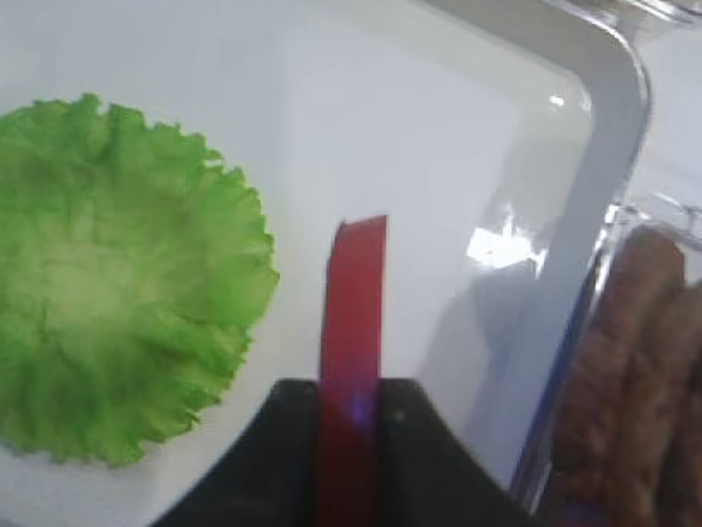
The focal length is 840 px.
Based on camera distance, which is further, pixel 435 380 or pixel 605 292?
pixel 435 380

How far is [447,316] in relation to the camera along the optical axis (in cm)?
30.6

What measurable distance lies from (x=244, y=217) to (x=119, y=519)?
0.109 m

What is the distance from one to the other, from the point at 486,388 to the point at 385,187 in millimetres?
82

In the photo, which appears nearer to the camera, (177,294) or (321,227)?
(177,294)

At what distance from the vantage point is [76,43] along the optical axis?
29.6 centimetres

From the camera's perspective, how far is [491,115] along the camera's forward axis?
0.318 metres

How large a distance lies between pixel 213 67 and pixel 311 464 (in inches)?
9.00

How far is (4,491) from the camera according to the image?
274mm

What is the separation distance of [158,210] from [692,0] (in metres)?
0.190

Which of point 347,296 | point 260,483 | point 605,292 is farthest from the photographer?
point 605,292

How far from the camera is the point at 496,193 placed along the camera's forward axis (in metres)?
0.314

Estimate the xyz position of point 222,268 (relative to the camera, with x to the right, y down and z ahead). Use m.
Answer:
(-0.042, 0.002, 0.275)

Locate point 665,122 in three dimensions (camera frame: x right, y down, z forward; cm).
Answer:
(12.2, -5.5, 32.9)

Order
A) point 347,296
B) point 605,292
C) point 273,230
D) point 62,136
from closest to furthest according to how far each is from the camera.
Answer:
1. point 347,296
2. point 605,292
3. point 62,136
4. point 273,230

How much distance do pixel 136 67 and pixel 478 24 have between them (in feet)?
0.420

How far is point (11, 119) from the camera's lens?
0.877 ft

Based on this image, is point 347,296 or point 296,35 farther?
point 296,35

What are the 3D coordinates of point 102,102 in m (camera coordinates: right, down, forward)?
(-0.081, -0.053, 0.275)

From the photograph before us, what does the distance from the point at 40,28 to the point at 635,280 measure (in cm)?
21.6

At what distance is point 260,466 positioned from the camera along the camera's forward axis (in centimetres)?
9.0

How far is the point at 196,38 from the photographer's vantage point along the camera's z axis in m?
0.304

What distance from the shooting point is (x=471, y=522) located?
7.8cm
